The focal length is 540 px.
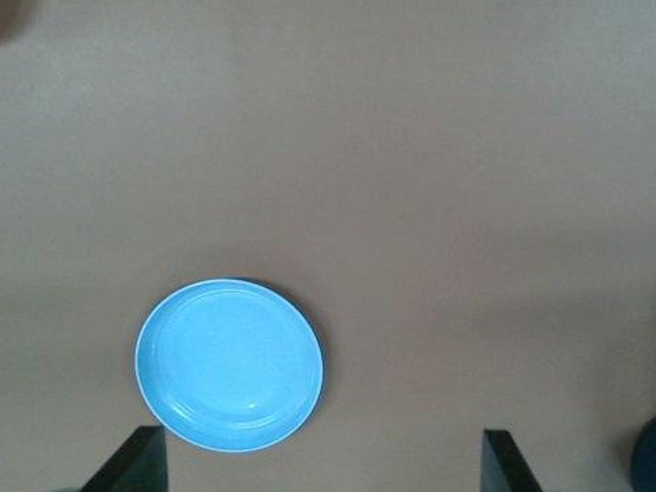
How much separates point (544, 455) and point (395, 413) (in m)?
0.184

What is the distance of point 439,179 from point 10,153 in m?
0.436

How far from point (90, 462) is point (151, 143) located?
0.375 m

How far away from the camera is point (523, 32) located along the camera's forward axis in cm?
50.8

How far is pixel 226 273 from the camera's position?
577 mm

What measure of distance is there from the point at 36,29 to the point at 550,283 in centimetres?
57.7

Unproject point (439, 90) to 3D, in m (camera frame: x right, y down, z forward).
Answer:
(0.111, -0.154, 0.525)

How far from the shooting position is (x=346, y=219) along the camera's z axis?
557mm

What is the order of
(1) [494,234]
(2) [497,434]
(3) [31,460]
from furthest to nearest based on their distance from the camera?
(3) [31,460] → (1) [494,234] → (2) [497,434]

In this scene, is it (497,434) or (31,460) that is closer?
(497,434)

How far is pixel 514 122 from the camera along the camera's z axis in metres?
0.527

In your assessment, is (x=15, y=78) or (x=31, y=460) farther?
(x=31, y=460)

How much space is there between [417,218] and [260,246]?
0.166m

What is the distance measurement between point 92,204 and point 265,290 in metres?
0.199

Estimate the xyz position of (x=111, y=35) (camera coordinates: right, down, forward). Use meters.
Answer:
(-0.209, -0.204, 0.531)

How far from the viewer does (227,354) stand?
59.1 cm

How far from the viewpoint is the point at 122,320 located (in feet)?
1.949

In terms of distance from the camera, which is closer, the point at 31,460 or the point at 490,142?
the point at 490,142

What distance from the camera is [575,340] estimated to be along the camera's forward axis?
572 millimetres

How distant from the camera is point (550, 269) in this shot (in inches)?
21.93

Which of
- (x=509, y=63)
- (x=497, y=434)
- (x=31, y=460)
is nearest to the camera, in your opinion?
(x=497, y=434)

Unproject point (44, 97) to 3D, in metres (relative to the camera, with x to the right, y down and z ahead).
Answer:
(-0.279, -0.147, 0.547)

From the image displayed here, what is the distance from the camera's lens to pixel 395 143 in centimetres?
53.8
